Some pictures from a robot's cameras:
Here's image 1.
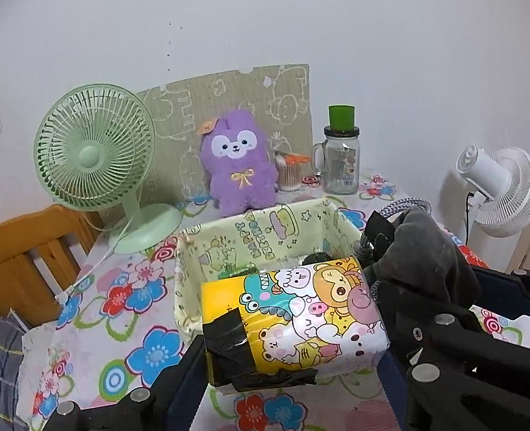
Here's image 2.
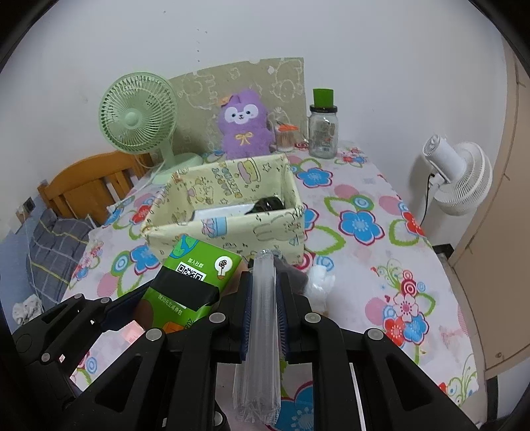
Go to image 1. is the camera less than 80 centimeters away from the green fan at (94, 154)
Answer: yes
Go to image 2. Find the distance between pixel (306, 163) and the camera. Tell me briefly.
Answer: Around 49.7 centimeters.
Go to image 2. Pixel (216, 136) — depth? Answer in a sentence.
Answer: That's 60.9 centimeters.
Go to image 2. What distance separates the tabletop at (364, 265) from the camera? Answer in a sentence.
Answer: I'd estimate 26.0 centimeters.
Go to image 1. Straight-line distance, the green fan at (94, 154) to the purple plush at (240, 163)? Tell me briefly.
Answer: roughly 27.3 centimeters
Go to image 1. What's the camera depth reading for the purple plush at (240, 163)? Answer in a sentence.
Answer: The purple plush at (240, 163) sits about 53.7 centimeters away.
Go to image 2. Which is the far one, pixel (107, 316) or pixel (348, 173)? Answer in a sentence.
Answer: Pixel (348, 173) is the farther one.
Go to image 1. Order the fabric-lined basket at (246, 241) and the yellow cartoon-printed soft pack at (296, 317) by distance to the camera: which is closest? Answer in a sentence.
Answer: The yellow cartoon-printed soft pack is closer.
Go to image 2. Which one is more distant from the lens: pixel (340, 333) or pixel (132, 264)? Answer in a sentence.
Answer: Pixel (132, 264) is further.
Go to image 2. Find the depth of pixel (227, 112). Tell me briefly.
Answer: Close to 48.9 centimeters.
